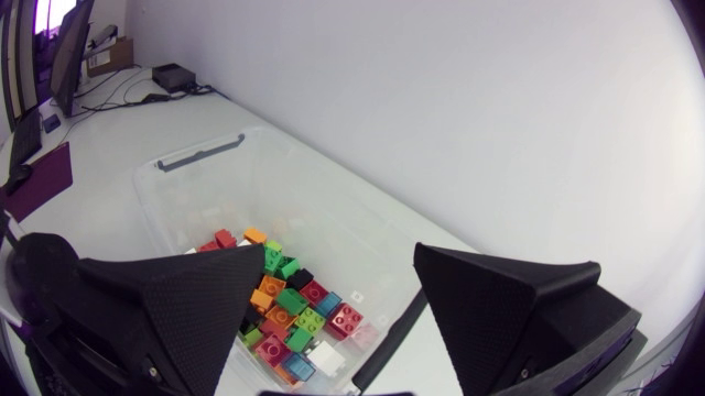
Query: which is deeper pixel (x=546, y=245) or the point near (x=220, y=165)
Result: pixel (x=546, y=245)
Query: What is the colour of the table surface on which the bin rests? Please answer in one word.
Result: White
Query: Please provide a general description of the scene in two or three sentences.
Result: A clear plastic bin holding a pile of colourful toy bricks rests on a white surface beside a plain wall. Two dark gripper fingers extend into the foreground. A monitor, some cables and other desk items are visible in the upper left.
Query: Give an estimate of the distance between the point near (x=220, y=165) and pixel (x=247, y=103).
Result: about 52.3 cm
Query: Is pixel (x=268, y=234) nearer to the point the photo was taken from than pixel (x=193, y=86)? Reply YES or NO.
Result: YES
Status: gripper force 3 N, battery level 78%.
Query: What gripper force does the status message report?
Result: The reported gripper force is 3 N.
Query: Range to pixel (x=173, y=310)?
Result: about 5.0 cm
